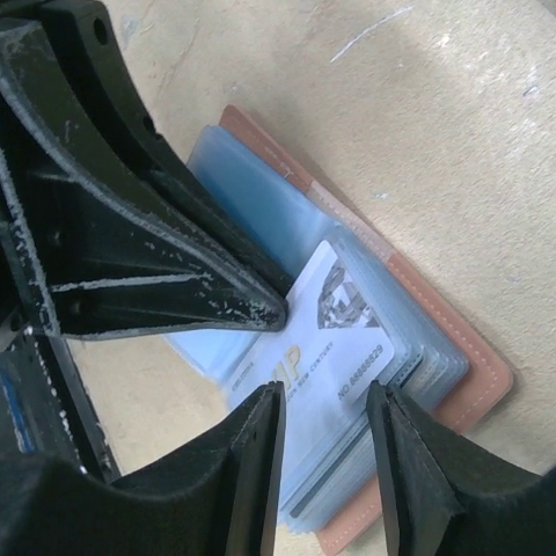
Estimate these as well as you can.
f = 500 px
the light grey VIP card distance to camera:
17 centimetres
